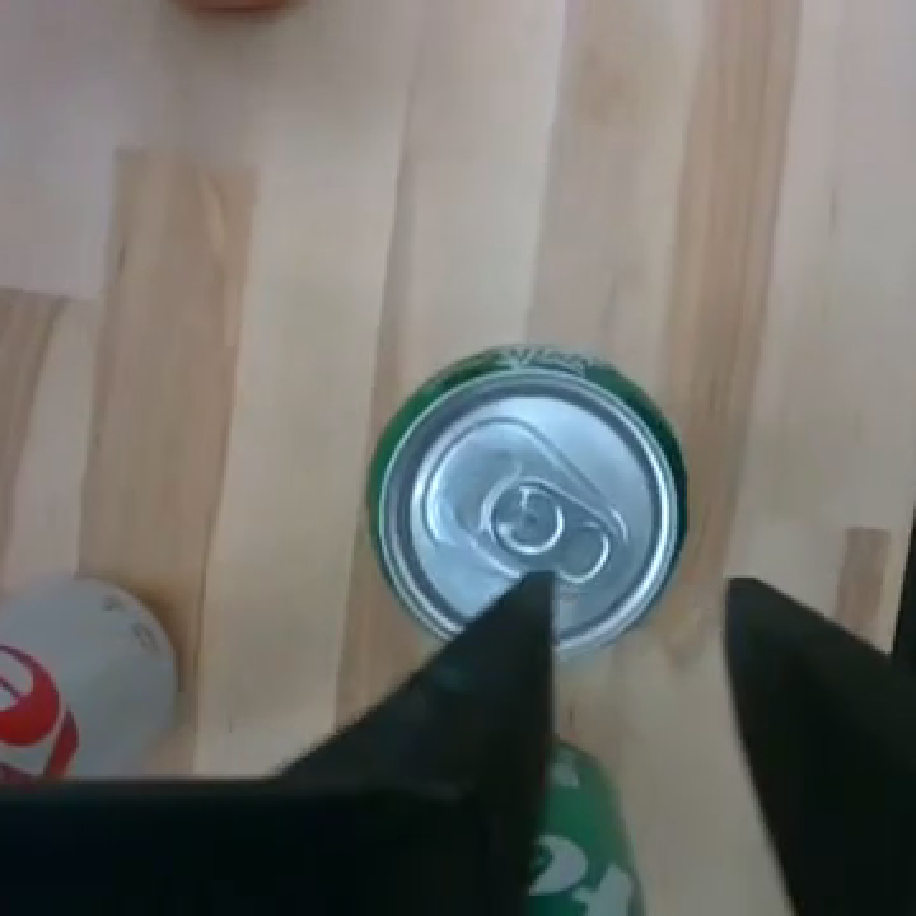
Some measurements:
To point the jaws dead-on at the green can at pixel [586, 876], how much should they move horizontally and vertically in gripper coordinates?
To center the green can at pixel [586, 876] on the tool axis, the gripper moves 0.6 cm to the left and 10.2 cm down.
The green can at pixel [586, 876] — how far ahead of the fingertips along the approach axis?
The green can at pixel [586, 876] is 5.3 cm ahead.
